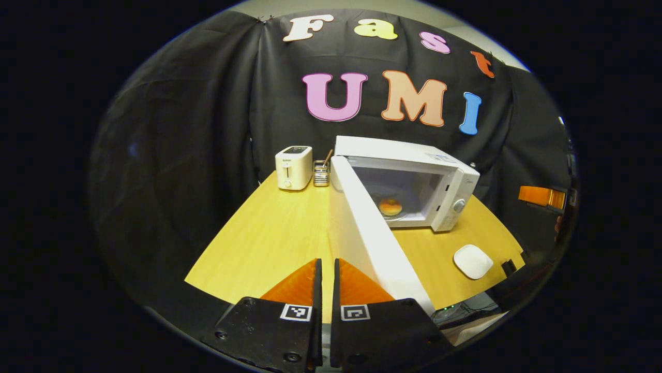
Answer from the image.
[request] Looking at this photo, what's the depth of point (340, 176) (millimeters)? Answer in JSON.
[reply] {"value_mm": 282}
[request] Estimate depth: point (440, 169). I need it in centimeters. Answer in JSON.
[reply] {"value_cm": 36.0}
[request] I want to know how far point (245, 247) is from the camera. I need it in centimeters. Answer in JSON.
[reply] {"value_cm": 38.2}
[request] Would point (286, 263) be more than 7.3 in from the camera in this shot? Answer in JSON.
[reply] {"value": true}
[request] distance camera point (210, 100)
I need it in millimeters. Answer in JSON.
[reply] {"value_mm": 484}
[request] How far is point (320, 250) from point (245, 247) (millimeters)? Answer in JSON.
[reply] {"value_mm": 208}
